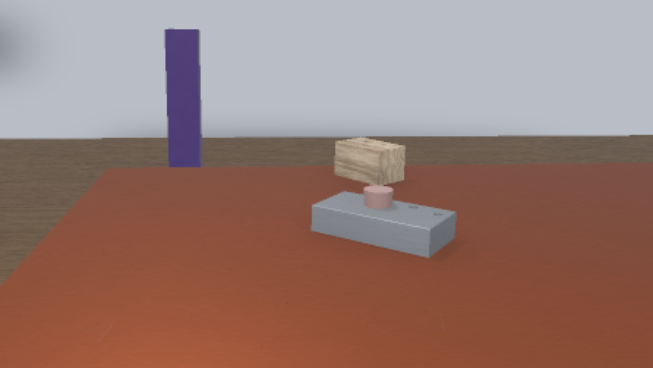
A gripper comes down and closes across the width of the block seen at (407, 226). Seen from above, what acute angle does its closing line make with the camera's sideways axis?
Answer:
approximately 58 degrees
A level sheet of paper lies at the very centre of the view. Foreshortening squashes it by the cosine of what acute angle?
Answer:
approximately 75 degrees
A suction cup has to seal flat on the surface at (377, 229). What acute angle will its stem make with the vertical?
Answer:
approximately 90 degrees
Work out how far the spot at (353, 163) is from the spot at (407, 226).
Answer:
approximately 0.240 m
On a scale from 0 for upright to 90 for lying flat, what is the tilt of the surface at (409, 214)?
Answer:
approximately 90 degrees
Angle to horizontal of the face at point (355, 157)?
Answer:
approximately 90 degrees
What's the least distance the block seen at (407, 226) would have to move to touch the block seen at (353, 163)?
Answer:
approximately 0.119 m
